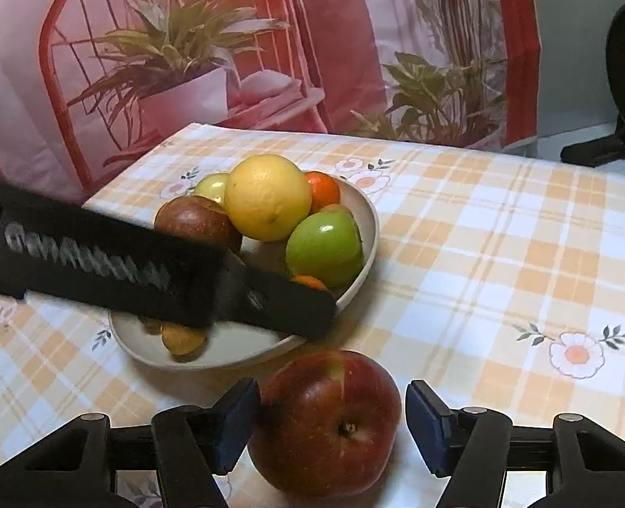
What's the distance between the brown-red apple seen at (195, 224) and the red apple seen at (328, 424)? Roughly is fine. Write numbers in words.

One hundred eighty-five millimetres.

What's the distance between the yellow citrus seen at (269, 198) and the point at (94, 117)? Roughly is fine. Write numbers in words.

Four hundred eighty-nine millimetres.

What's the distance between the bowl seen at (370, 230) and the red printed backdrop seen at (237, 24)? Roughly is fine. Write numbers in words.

Four hundred ninety millimetres.

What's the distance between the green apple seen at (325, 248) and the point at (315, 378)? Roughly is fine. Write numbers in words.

One hundred twenty-six millimetres.

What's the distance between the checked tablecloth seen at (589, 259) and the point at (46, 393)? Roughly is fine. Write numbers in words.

Three hundred ninety-four millimetres.

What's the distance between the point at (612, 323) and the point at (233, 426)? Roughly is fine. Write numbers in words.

Two hundred eleven millimetres.

